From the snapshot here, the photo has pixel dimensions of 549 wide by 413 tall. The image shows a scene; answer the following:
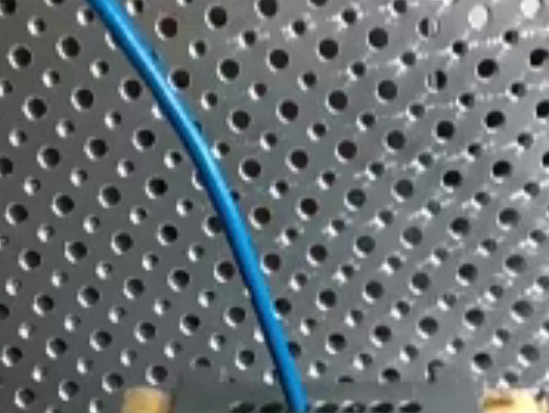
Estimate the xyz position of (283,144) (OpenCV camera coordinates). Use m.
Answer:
(0.004, -0.025, 0.381)

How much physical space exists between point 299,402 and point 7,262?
30.5cm

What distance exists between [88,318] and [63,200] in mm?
51

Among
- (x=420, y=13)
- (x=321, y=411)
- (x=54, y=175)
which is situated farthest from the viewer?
(x=54, y=175)

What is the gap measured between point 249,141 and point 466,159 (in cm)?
8.8

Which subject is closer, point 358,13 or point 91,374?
point 358,13

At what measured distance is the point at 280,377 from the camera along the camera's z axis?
11.8 cm

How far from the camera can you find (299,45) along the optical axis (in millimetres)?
373

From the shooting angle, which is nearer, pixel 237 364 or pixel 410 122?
pixel 410 122

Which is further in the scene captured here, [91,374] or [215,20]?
[91,374]

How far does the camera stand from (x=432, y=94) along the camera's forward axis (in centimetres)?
37.2

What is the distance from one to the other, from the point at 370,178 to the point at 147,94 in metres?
0.10

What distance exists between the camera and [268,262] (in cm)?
39.8

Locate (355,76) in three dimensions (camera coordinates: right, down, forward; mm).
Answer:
(32, -51, 374)

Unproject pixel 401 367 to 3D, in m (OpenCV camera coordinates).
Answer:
(0.055, 0.070, 0.397)

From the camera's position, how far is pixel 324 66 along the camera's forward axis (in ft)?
1.23

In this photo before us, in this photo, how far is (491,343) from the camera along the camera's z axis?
0.39 m

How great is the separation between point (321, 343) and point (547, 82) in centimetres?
14.1

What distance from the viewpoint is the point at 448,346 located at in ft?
1.29

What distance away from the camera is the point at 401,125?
1.234 ft

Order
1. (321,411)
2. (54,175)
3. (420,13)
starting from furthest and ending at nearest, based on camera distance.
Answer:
(54,175) > (420,13) > (321,411)

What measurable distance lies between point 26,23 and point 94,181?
2.61 inches

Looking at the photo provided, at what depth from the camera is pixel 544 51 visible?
0.37 meters
